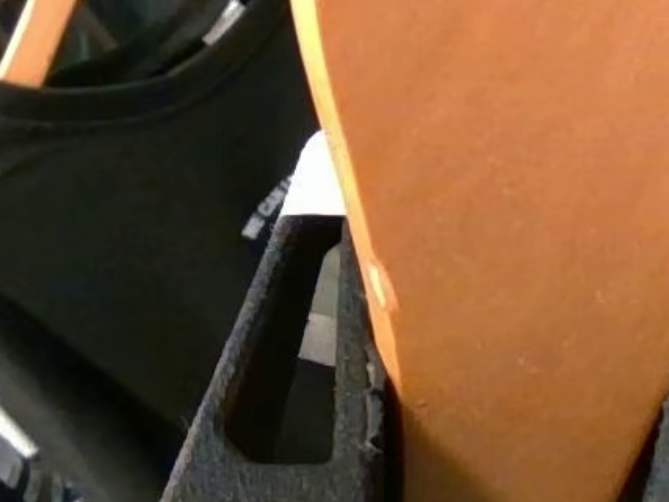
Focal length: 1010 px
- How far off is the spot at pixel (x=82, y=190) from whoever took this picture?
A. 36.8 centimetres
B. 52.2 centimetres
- B
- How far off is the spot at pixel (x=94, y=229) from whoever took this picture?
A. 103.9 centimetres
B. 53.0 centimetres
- B
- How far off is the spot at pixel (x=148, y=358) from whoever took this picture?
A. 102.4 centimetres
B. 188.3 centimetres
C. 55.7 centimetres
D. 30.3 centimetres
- C
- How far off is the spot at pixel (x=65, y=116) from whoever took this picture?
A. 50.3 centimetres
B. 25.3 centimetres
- A
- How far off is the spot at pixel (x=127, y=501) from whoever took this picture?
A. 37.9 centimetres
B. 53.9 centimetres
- B
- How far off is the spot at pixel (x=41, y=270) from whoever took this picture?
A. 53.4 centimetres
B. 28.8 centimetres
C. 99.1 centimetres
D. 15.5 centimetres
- A
